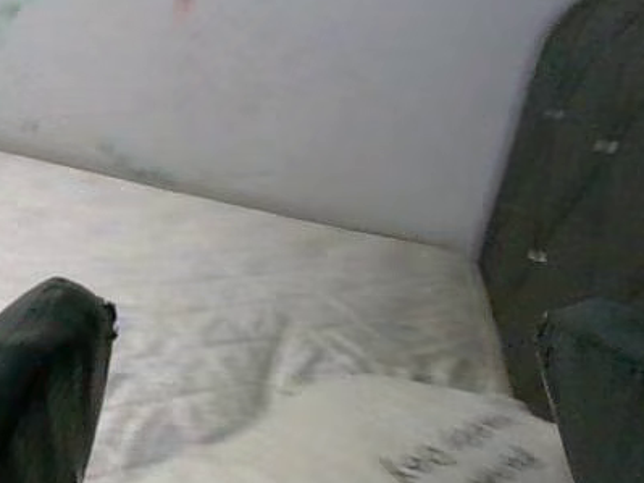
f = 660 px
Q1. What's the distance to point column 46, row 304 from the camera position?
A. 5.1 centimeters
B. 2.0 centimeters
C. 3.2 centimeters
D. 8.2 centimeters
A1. D.

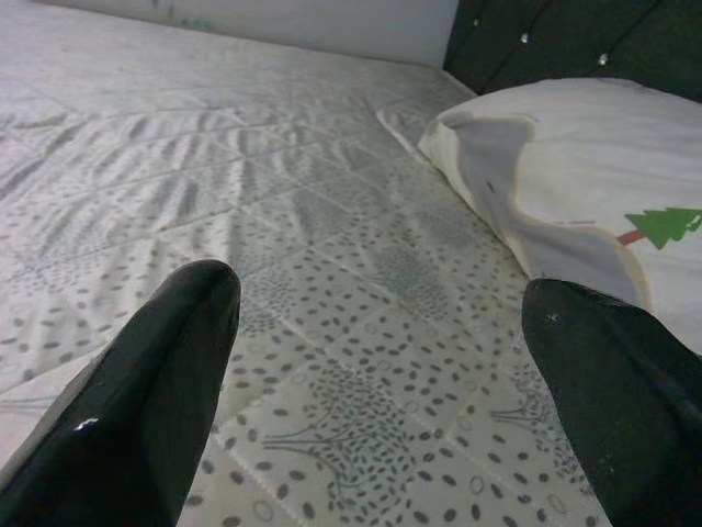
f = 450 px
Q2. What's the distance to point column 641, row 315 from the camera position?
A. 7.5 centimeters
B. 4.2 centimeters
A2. A.

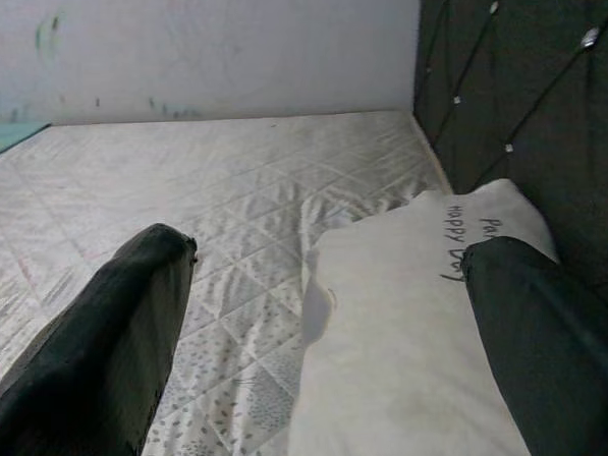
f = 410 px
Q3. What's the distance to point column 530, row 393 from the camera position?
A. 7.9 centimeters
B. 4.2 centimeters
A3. A.

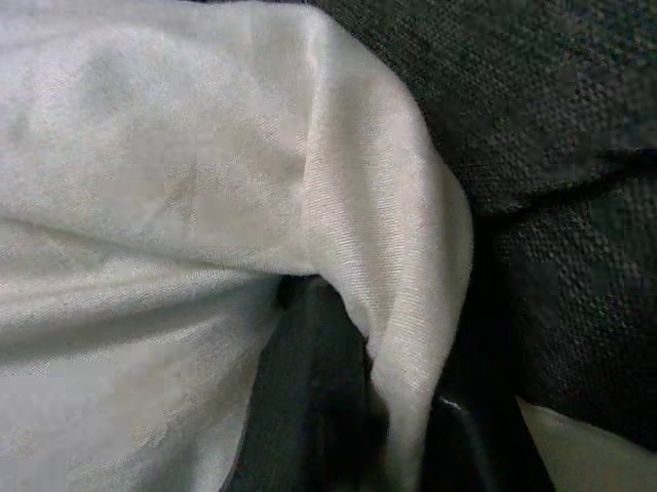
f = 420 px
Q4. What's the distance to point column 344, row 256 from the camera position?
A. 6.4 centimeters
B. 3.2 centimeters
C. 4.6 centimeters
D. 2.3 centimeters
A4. A.

